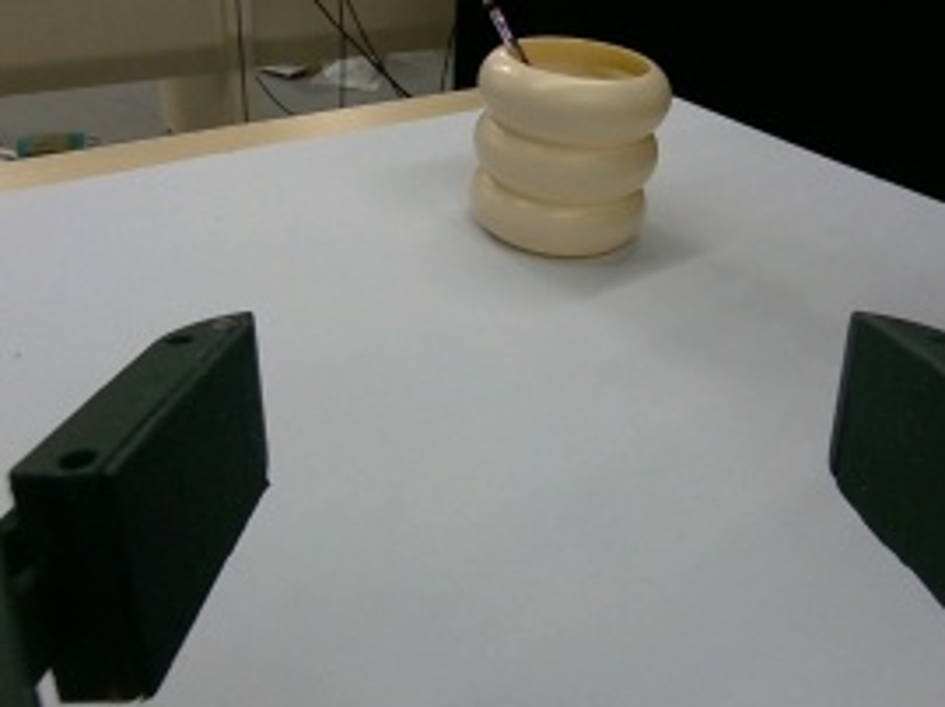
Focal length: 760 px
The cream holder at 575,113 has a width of 9.7 centimetres.
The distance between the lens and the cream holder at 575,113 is 37.0 centimetres.
